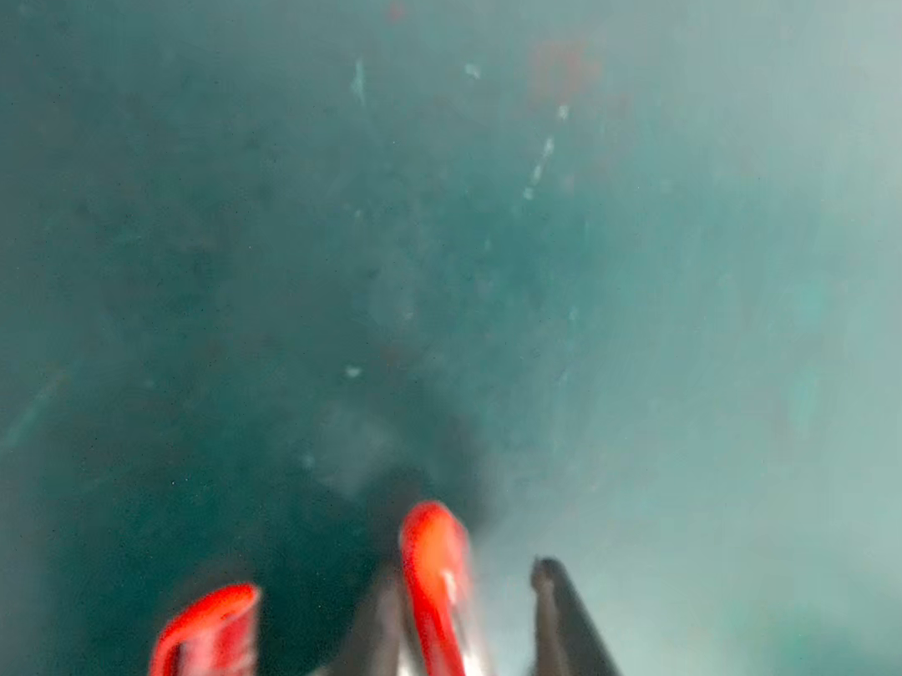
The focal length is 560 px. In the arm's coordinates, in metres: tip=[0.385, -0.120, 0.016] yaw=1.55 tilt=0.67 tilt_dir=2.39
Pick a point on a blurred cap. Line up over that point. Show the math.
Blurred cap: at (434, 580)
Going straight down, the gripper lands at: (461, 594)
Gap right in the image ≈ -0.004 m
Gap up in the image ≈ 0.003 m
Image right, in the arm's axes = (cos(yaw), sin(yaw)) = (cos(1.55), sin(1.55)) = (0.021, 1.000)
Image up, in the arm's axes = (-sin(yaw), cos(yaw)) = (-1.000, 0.021)
Move = gap right · image right + gap up · image up = -0.004 · (0.021, 1.000) + 0.003 · (-1.000, 0.021) = (-0.003, -0.004) m
Goal = tip + move = (0.385, -0.120) + (-0.003, -0.004) = (0.382, -0.124) m
Distance to move = √((-0.003)² + (-0.004)²) = 0.005 m
Lined up before the move (within 0.02 m)? 0.005 < 0.02, so yes
